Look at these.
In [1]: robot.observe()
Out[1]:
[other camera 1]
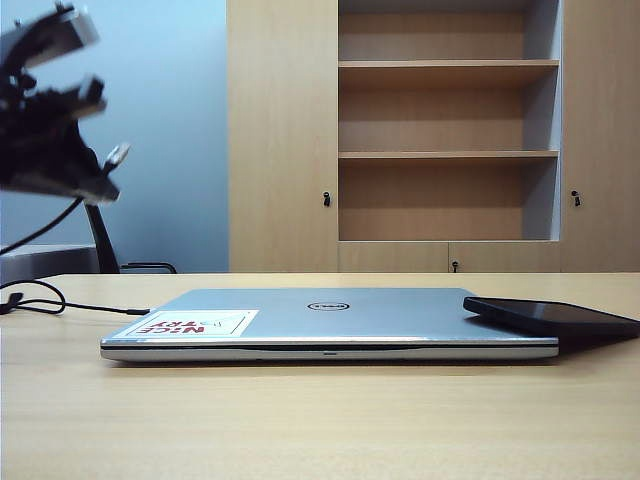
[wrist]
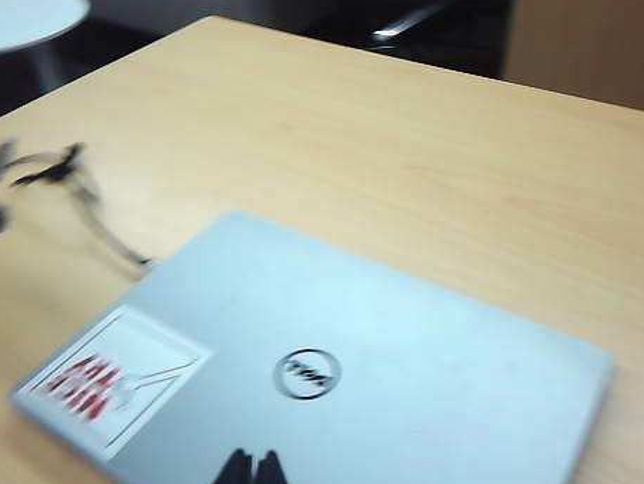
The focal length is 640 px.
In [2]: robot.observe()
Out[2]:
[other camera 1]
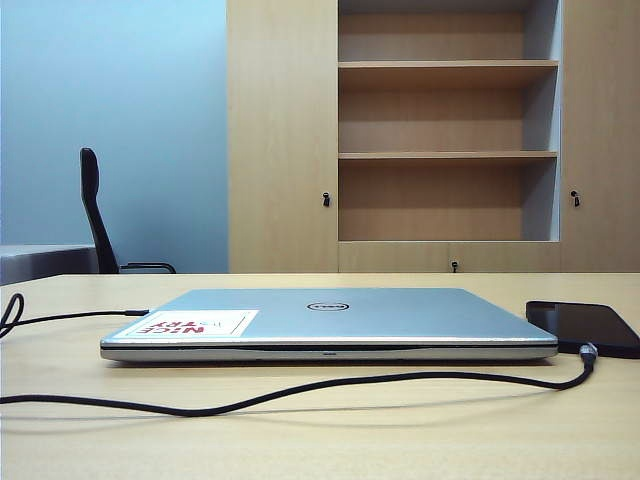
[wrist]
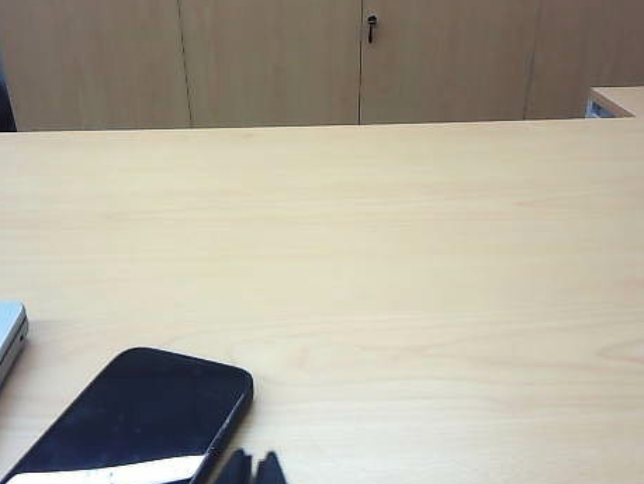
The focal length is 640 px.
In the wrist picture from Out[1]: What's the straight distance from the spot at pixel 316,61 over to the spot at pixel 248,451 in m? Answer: 0.582 m.
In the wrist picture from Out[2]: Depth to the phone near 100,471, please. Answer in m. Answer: 0.279 m.
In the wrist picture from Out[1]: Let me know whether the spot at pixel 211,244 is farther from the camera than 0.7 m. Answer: Nope.
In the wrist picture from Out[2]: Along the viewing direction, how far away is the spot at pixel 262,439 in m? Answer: 0.309 m.
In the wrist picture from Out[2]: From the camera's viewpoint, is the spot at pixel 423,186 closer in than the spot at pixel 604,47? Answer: Yep.
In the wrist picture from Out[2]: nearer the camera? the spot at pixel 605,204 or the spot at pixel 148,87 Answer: The spot at pixel 605,204.
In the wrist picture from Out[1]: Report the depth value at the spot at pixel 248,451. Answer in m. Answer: 0.373 m.
